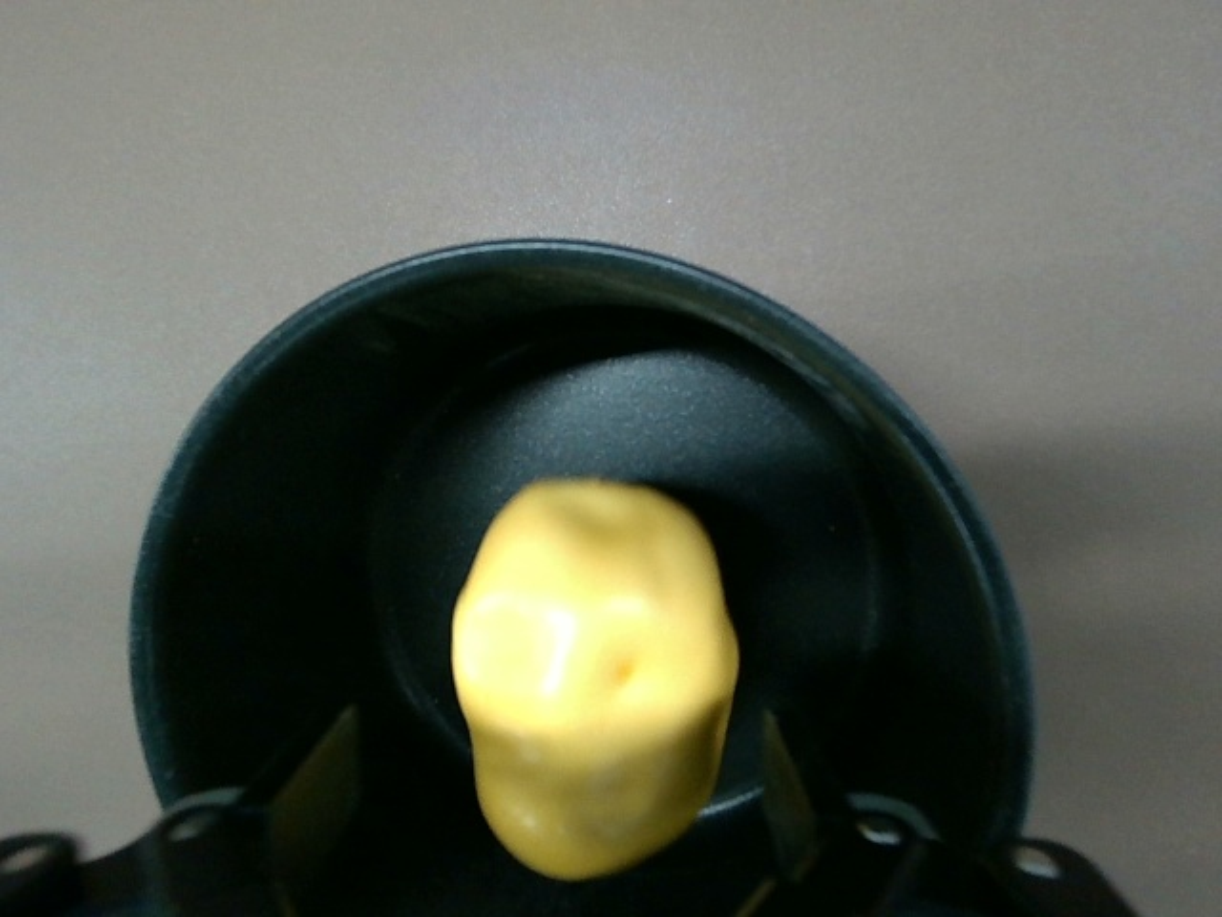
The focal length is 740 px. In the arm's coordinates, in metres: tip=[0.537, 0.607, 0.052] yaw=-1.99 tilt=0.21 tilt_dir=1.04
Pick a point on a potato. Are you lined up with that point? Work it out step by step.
Potato: pixel (594, 667)
Where the gripper would land: (567, 730)
Gap right in the picture ≈ 0.011 m
Gap up in the picture ≈ 0.022 m
Picture right, in the arm's axes = (cos(yaw), sin(yaw)) = (cos(-1.99), sin(-1.99)) = (-0.407, -0.913)
Picture up, in the arm's axes = (-sin(yaw), cos(yaw)) = (0.913, -0.407)
Move = gap right × picture right + gap up × picture up = 0.011 × (-0.407, -0.913) + 0.022 × (0.913, -0.407) = (0.016, -0.019) m
Target = tip + move = (0.537, 0.607) + (0.016, -0.019) = (0.553, 0.588) m
Length of the move = √(0.016² + (-0.019)²) = 0.025 m
Lined up (within 0.02 m)? 0.025 ≥ 0.02, so no
